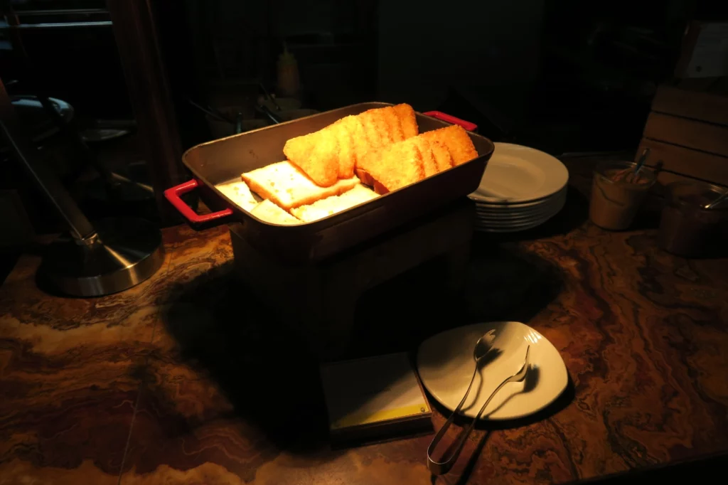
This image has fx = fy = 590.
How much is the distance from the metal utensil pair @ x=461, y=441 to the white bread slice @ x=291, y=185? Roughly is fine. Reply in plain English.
roughly 0.34m
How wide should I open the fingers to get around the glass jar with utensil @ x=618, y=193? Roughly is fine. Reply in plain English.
I'd estimate 0.08m.
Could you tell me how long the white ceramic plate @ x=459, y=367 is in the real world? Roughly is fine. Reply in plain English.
I'd put the white ceramic plate @ x=459, y=367 at 0.16m.
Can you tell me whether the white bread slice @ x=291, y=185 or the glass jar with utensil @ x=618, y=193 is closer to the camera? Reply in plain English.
The white bread slice.
